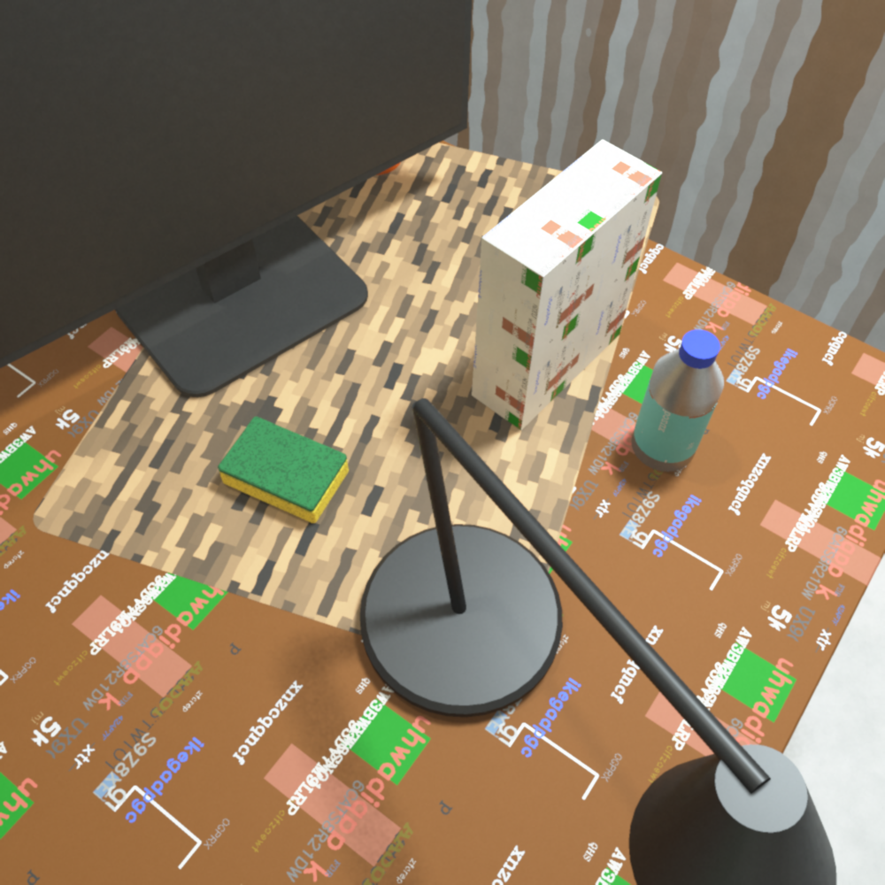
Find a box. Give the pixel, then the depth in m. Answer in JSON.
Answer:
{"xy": [559, 280], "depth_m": 0.736}

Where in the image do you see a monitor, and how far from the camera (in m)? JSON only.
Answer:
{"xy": [204, 164], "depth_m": 0.807}

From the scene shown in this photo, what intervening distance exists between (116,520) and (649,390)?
0.475 metres

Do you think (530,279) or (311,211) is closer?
(530,279)

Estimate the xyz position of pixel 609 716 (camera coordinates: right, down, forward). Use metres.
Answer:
(0.130, 0.213, 0.730)

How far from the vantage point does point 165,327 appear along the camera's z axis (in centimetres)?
92.8

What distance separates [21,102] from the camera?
2.185 feet

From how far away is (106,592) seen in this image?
2.566ft

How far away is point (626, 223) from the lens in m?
0.775

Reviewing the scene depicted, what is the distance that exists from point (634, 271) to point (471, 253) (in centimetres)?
20.7

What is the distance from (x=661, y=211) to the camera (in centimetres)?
138.5

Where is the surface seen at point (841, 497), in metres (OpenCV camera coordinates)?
(0.357, 0.050, 0.841)

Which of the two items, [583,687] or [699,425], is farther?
[699,425]

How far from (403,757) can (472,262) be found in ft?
1.704

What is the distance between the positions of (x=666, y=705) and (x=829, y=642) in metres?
0.150

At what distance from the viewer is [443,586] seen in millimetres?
769

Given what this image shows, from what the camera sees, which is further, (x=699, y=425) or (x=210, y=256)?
(x=210, y=256)

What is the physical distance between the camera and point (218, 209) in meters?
0.852

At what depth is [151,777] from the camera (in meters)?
0.700
